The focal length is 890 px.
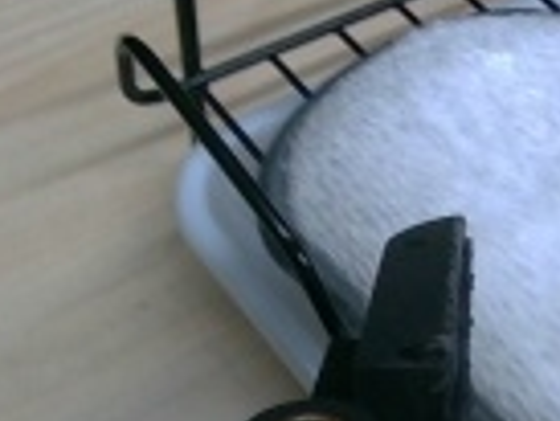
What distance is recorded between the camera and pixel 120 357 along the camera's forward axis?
0.642ft

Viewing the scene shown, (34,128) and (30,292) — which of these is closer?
(30,292)

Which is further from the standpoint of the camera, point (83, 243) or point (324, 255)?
point (83, 243)

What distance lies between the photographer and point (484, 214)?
0.15m

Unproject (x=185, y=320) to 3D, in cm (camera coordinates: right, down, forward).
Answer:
(-1.9, 2.4, 20.0)

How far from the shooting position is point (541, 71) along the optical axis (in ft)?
0.57

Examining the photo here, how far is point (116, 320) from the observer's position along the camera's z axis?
200mm

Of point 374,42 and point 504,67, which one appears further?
point 374,42

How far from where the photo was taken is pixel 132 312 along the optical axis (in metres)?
0.20

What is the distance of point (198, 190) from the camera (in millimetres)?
190

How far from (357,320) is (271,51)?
7.3 centimetres

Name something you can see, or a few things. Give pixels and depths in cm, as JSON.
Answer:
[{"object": "shallow white tray", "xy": [222, 222], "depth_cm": 18.6}]

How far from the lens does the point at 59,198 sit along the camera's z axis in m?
0.22

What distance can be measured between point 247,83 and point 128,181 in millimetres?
42

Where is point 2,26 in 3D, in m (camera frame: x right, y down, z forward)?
(-0.069, -0.047, 0.252)

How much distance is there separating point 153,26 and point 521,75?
11.6 cm

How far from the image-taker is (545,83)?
0.562ft
